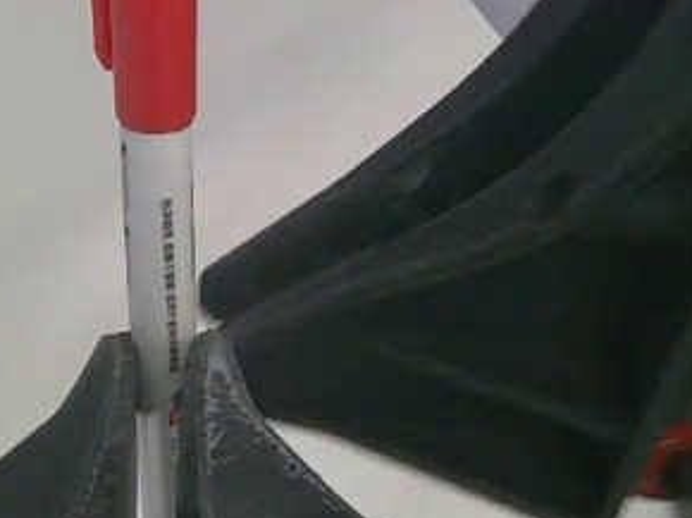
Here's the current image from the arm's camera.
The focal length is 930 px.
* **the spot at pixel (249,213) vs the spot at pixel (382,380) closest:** the spot at pixel (382,380)
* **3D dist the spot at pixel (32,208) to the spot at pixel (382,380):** 0.256 meters
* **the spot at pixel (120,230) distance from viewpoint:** 0.406 meters
